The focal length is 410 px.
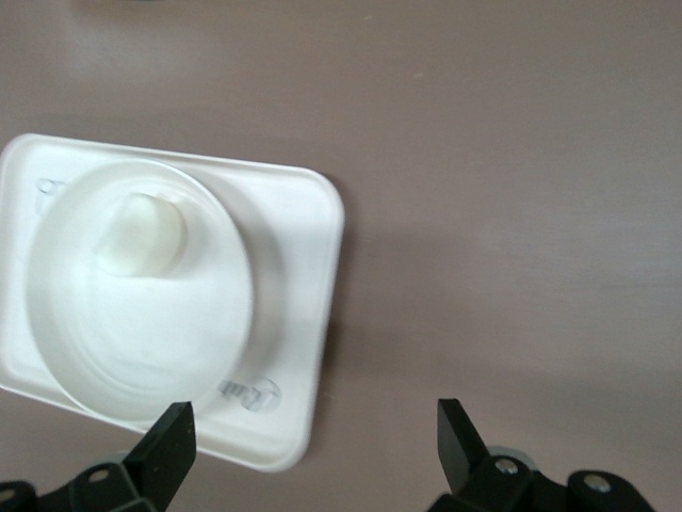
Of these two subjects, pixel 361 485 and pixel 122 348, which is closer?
pixel 361 485

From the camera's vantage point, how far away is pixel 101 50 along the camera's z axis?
0.35 meters

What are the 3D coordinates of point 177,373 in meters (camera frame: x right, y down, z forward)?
(-0.133, 0.093, 0.329)

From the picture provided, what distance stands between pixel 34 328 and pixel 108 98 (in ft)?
0.65

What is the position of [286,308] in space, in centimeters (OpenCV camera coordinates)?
(-4.3, 3.8, 30.7)

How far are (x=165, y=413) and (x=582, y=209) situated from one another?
257 mm

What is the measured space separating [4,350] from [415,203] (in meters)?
0.38

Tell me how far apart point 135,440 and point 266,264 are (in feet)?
0.63

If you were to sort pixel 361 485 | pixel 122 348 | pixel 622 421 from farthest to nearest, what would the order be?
pixel 122 348
pixel 361 485
pixel 622 421

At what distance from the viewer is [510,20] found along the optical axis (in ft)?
0.88

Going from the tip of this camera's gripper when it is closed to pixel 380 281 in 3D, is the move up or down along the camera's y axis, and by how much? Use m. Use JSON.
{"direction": "up", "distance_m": 0.043}

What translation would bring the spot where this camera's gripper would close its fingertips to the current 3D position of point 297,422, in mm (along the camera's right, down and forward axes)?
(-23, 63, 141)

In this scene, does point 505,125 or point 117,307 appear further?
point 117,307

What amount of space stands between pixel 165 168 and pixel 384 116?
17.1 cm

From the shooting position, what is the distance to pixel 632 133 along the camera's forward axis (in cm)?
25.2

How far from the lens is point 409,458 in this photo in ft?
0.94

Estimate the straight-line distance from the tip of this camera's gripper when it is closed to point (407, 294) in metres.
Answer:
0.14

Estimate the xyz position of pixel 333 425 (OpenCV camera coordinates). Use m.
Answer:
(-0.008, 0.122, 0.301)

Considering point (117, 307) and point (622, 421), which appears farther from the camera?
point (117, 307)

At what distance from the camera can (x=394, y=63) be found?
0.941ft

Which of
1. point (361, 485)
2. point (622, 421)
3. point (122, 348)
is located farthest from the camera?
point (122, 348)

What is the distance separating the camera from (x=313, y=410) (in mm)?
304

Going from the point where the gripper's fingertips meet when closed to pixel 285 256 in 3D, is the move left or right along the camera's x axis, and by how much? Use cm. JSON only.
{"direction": "left", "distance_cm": 3.3}

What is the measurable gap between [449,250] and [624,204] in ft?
0.36

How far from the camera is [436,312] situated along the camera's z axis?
0.925ft

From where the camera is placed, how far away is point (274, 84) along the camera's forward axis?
1.013ft

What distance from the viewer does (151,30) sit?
1.096ft
